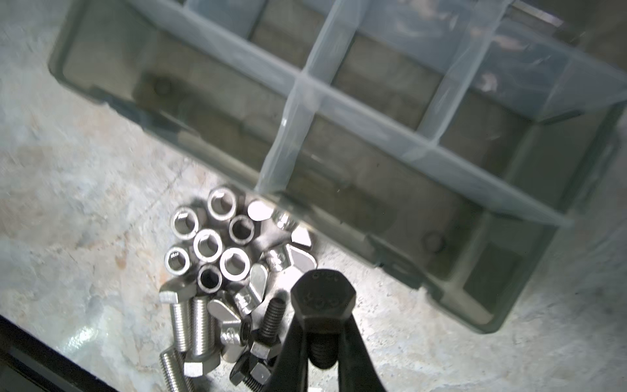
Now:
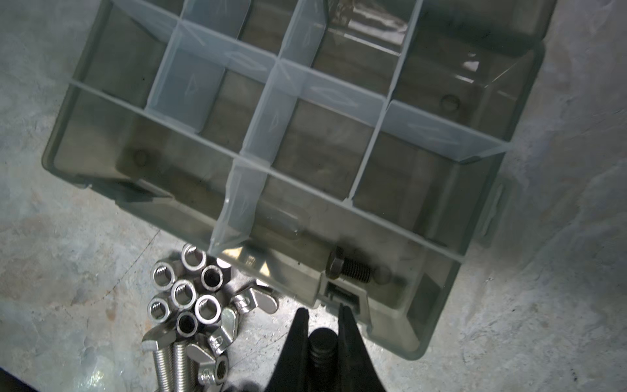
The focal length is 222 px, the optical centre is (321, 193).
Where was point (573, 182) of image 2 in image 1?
out of view
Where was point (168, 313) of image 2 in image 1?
[187, 265]
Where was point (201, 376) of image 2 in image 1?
[224, 336]
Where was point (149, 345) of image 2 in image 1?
[167, 297]
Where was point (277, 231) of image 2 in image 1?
[318, 184]
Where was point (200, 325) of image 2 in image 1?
[224, 282]
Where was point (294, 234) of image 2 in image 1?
[336, 191]
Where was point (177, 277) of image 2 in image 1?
[201, 226]
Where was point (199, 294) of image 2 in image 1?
[226, 246]
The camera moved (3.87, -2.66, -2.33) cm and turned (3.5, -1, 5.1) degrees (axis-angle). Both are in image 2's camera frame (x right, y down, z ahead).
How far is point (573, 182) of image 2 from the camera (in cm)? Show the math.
In image 1: out of view, so can't triangulate
Depth by eye ≈ 17.0 cm
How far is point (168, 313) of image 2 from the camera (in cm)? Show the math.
In image 1: (187, 265)
Lens distortion: small, but non-square pixels can throw off triangulation
Depth by eye ≈ 19.1 cm
